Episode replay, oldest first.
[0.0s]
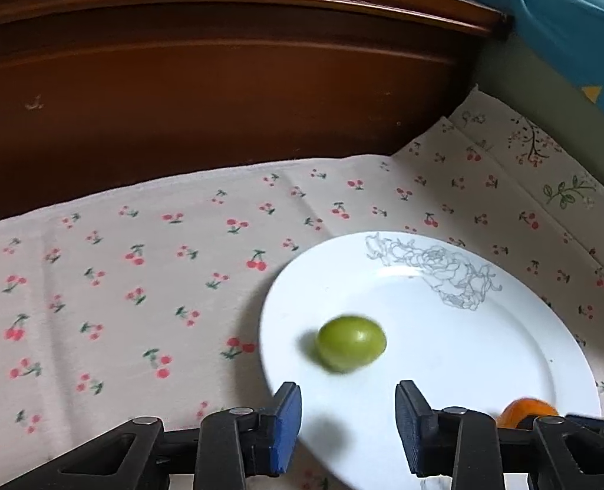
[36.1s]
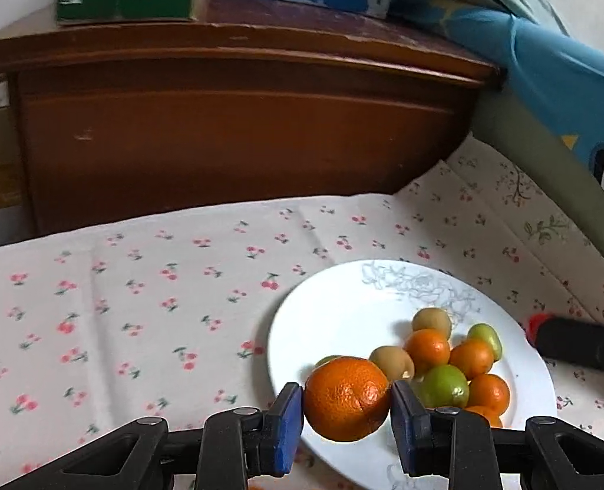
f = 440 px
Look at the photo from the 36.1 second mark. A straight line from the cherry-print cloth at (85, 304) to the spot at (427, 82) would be 14.2 inches long.
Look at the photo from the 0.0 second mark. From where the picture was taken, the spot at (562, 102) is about 12.0 inches away.
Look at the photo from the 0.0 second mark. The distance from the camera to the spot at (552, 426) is 3.2 inches.
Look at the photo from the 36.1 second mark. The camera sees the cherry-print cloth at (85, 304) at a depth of 11.1 inches.
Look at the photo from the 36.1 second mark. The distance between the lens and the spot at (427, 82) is 15.8 inches.
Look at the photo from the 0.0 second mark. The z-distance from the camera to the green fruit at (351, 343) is 8.1 inches.
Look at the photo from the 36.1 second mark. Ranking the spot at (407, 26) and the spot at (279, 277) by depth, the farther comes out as the spot at (407, 26).
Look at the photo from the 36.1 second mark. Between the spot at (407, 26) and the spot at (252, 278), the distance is 15.4 inches.
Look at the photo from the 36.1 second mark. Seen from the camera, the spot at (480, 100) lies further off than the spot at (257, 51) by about 4.4 inches.
